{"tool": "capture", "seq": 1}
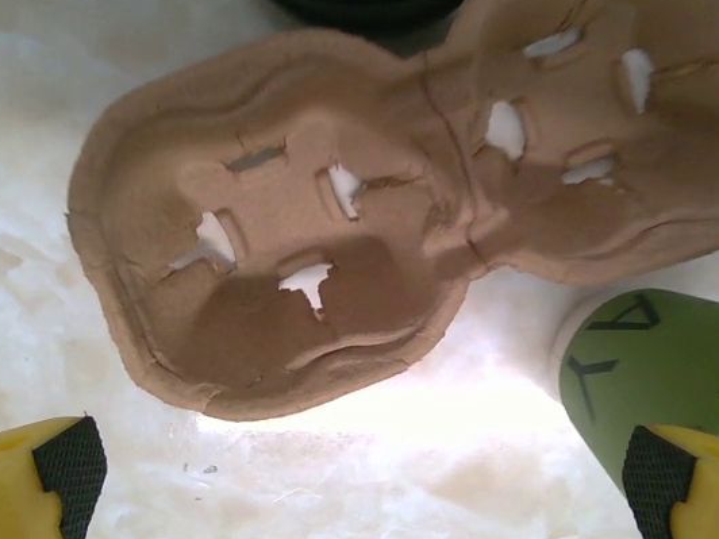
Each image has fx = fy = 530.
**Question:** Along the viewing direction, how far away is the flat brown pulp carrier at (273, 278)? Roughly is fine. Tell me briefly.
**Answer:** Looks like 19 centimeters.

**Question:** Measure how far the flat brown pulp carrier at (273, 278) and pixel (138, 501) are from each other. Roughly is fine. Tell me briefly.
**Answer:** I get 11 centimeters.

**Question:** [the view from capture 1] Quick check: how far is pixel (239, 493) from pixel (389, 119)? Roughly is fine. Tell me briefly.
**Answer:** I get 16 centimeters.

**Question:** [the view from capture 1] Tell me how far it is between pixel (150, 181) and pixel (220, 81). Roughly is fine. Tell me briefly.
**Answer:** 4 centimeters

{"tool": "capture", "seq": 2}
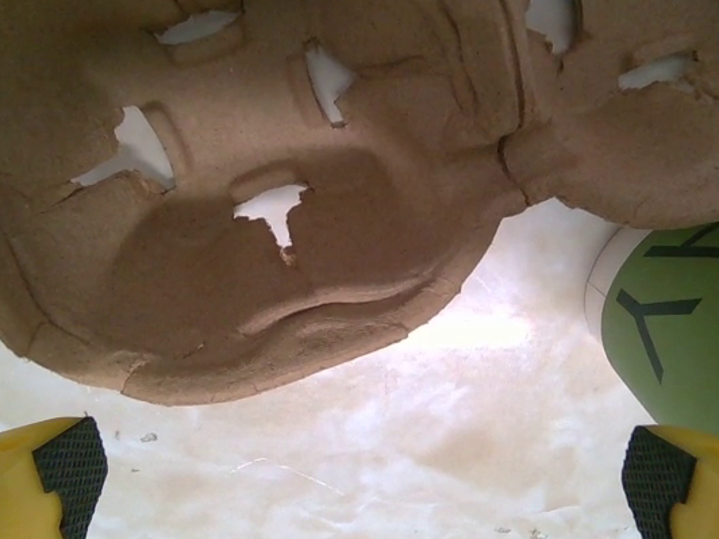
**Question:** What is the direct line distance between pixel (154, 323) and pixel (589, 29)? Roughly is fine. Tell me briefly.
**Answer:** Straight line: 13 centimeters.

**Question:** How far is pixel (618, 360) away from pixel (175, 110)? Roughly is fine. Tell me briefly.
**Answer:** Approximately 14 centimeters.

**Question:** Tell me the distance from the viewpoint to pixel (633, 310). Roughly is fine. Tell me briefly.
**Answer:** Looks like 14 centimeters.

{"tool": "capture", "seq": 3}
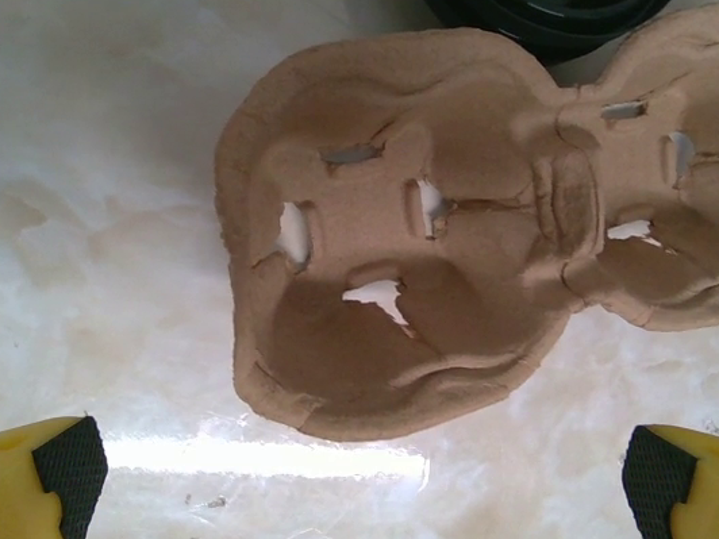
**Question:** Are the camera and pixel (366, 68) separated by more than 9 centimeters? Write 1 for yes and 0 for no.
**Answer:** 1

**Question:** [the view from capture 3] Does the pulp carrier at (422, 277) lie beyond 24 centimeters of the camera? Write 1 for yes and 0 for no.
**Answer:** 0

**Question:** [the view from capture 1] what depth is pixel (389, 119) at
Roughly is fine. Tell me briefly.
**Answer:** I'd say 16 centimeters.

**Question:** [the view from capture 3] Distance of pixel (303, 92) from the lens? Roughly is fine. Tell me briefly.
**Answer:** I'd say 12 centimeters.

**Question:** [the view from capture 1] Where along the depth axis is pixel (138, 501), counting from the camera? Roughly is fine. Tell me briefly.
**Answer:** Its depth is about 21 centimeters.

